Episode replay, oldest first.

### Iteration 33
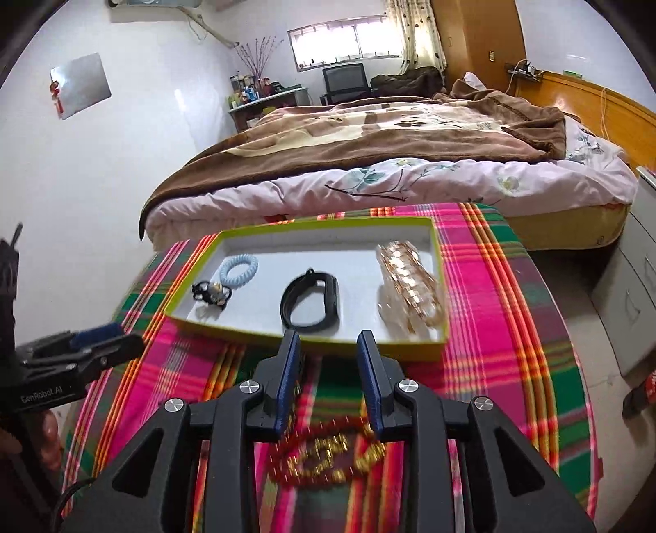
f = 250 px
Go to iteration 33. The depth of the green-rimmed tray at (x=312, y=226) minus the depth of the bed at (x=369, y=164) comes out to -12 in.

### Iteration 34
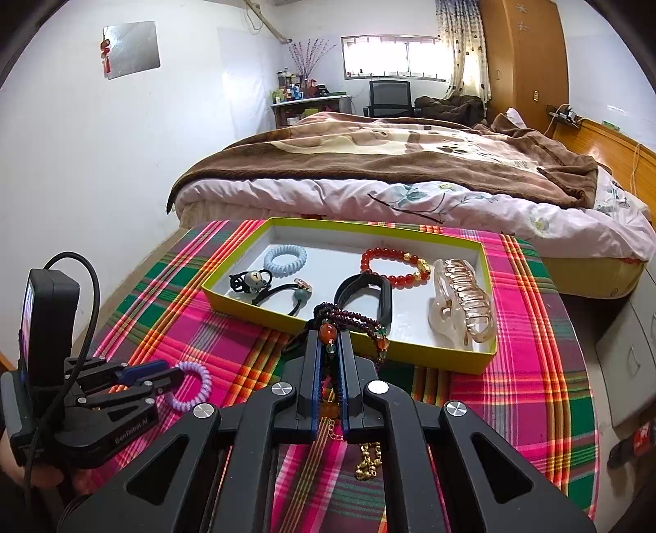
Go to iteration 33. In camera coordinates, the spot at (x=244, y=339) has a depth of 8 in.

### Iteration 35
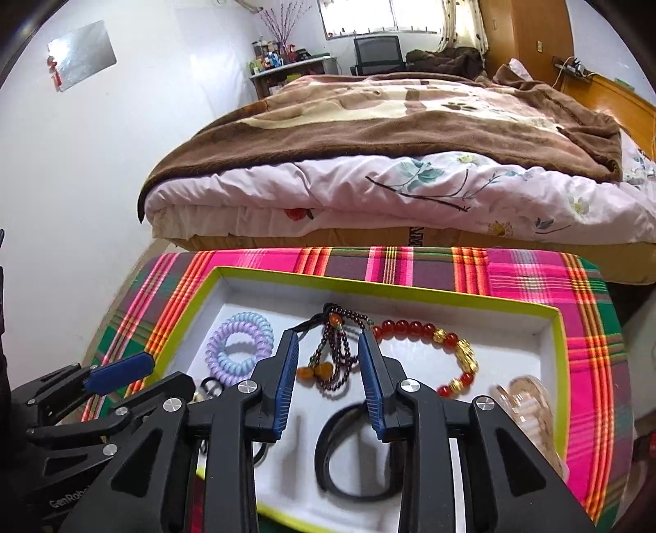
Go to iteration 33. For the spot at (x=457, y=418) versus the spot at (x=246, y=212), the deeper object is the spot at (x=246, y=212).
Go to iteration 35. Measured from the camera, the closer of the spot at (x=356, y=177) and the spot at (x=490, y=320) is the spot at (x=490, y=320).

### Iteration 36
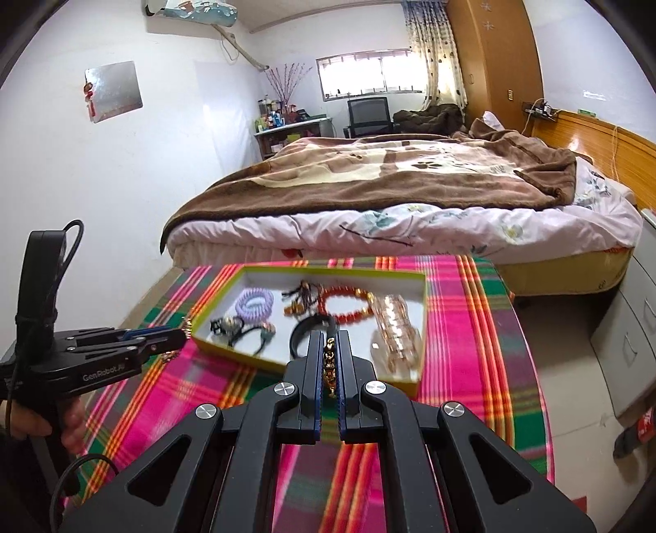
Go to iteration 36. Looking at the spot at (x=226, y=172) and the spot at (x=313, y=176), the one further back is the spot at (x=226, y=172).
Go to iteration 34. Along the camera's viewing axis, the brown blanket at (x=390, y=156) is 31 in out.
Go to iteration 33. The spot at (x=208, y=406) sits 3 in from the camera.
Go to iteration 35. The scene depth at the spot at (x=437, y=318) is 6 in.
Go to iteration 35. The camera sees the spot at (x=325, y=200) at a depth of 18 in.
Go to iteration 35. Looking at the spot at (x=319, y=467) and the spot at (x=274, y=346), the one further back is the spot at (x=274, y=346).
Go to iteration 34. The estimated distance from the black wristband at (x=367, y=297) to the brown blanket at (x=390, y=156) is 28 in.
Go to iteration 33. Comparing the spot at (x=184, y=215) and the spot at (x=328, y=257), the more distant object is the spot at (x=184, y=215).
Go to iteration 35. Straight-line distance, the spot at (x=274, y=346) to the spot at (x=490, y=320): 6 in.
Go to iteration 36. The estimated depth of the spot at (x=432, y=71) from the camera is 68 in.
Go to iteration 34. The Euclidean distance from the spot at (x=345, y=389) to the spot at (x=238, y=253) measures 10 in.
